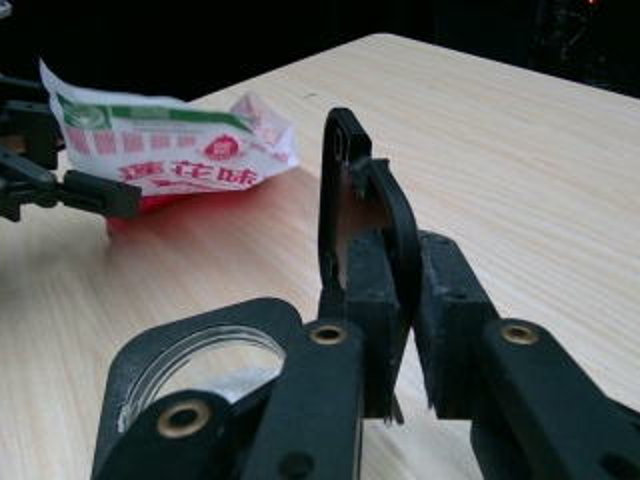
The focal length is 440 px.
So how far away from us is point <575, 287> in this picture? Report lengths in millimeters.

Its depth is about 259 millimeters.

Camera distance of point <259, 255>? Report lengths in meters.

Depth: 0.324 meters.

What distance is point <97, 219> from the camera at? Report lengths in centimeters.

39.2 centimeters.

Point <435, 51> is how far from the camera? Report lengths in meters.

The camera is 0.590 meters from point <435, 51>.

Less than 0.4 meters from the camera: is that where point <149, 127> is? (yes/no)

Yes

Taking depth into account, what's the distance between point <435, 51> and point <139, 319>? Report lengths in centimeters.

My estimate is 51.2 centimeters.

